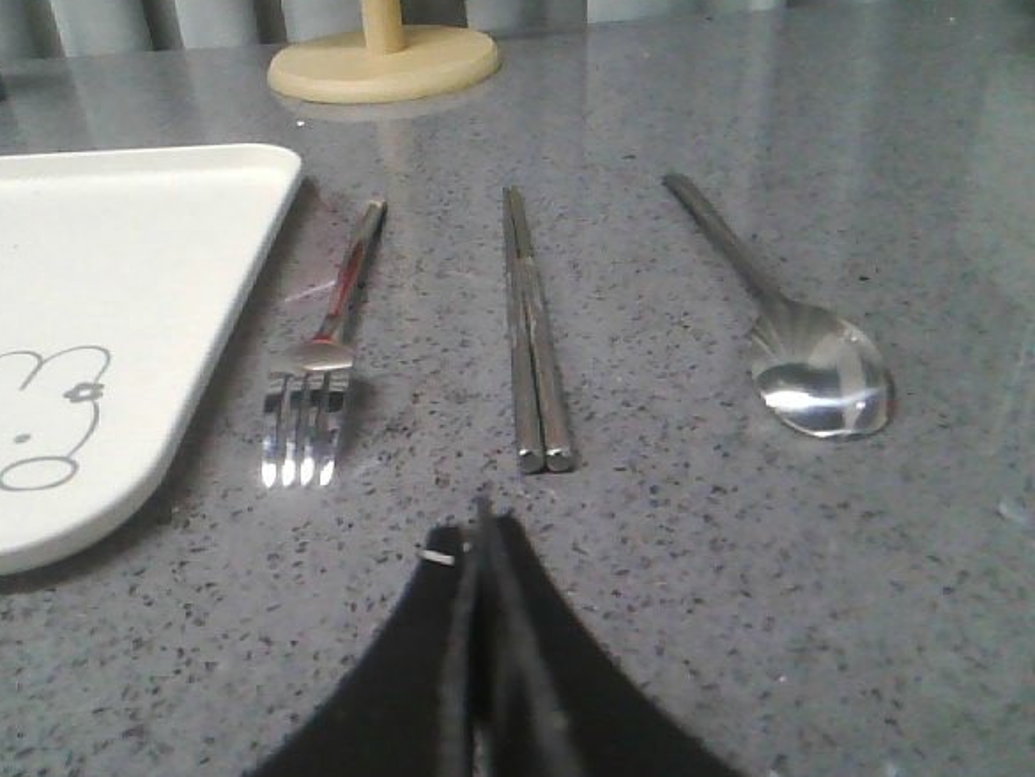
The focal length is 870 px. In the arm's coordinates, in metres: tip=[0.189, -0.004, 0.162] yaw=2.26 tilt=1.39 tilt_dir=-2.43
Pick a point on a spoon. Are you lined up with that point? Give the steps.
Spoon: pixel (788, 328)
Going straight down, the gripper lands: below the picture
Offset right in the picture ≈ 0.090 m
Offset up in the picture ≈ 0.150 m
Picture right, in the arm's axes = (cos(yaw), sin(yaw)) = (cos(2.26), sin(2.26)) = (-0.636, 0.772)
Picture up, in the arm's axes = (-sin(yaw), cos(yaw)) = (-0.772, -0.636)
Move = offset right · picture right + offset up · picture up = 0.090 · (-0.636, 0.772) + 0.150 · (-0.772, -0.636) = (-0.173, -0.026) m
Goal = tip + move = (0.189, -0.004) + (-0.173, -0.026) = (0.016, -0.030) m
Distance to move = √((-0.173)² + (-0.026)²) = 0.175 m
Lined up (within 0.02 m)? 0.175 ≥ 0.02, so no
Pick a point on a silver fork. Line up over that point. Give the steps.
Silver fork: pixel (322, 354)
Going straight down, the gripper lands: below the picture
Offset right in the picture ≈ -0.048 m
Offset up in the picture ≈ 0.126 m
Picture right, in the arm's axes = (cos(yaw), sin(yaw)) = (cos(2.26), sin(2.26)) = (-0.636, 0.772)
Picture up, in the arm's axes = (-sin(yaw), cos(yaw)) = (-0.772, -0.636)
Move = offset right · picture right + offset up · picture up = -0.048 · (-0.636, 0.772) + 0.126 · (-0.772, -0.636) = (-0.067, -0.117) m
Goal = tip + move = (0.189, -0.004) + (-0.067, -0.117) = (0.122, -0.121) m
Distance to move = √((-0.067)² + (-0.117)²) = 0.135 m
Already lined up (within 0.02 m)? 0.135 ≥ 0.02, so no
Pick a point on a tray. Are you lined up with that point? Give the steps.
Tray: pixel (62, 301)
Going straight down, the gripper lands: below the picture
Offset right in the picture ≈ -0.154 m
Offset up in the picture ≈ 0.195 m
Picture right, in the arm's axes = (cos(yaw), sin(yaw)) = (cos(2.26), sin(2.26)) = (-0.636, 0.772)
Picture up, in the arm's axes = (-sin(yaw), cos(yaw)) = (-0.772, -0.636)
Move = offset right · picture right + offset up · picture up = -0.154 · (-0.636, 0.772) + 0.195 · (-0.772, -0.636) = (-0.053, -0.243) m
Goal = tip + move = (0.189, -0.004) + (-0.053, -0.243) = (0.136, -0.247) m
Distance to move = √((-0.053)² + (-0.243)²) = 0.249 m
Lined up (within 0.02 m)? 0.249 ≥ 0.02, so no
